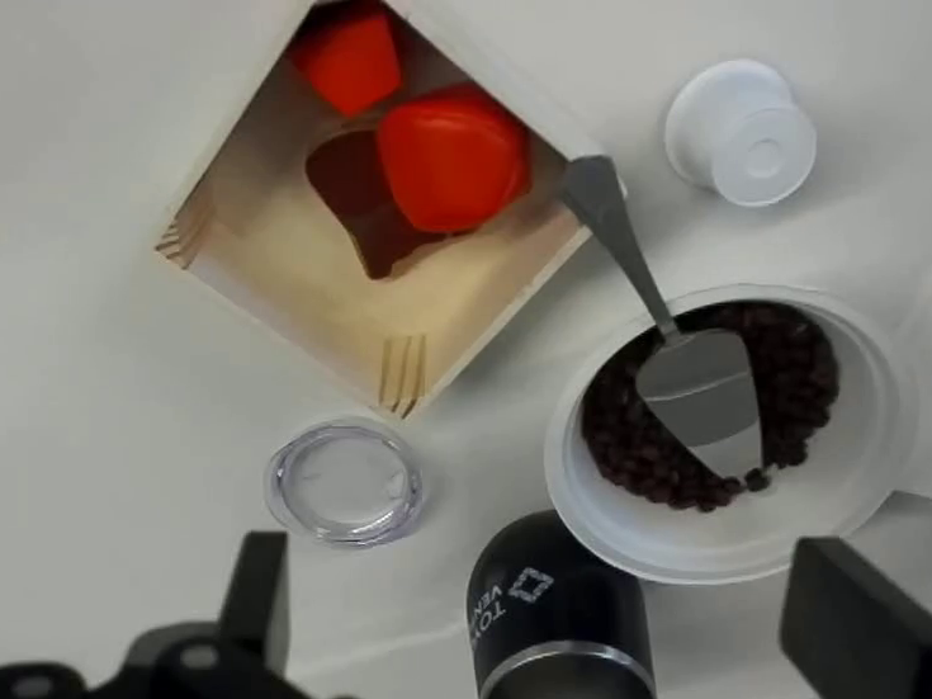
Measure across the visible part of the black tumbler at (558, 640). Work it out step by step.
Real span ~ 8.2 cm
Edges: (471, 652), (647, 629)
Span in the image = sqrt((647 - 471)**2 + (652 - 629)**2) = 177 px
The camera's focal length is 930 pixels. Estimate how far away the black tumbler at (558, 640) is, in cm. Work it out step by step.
Distance from the camera = focal length * real span / span in the image = 930 * 8.2 / 177 = 43.1 cm
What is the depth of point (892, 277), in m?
0.412
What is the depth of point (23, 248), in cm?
42.7
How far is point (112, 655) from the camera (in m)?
0.580
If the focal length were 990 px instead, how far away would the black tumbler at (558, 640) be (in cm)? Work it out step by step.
Distance from the camera = focal length * real span / span in the image = 990 * 8.2 / 177 = 45.9 cm
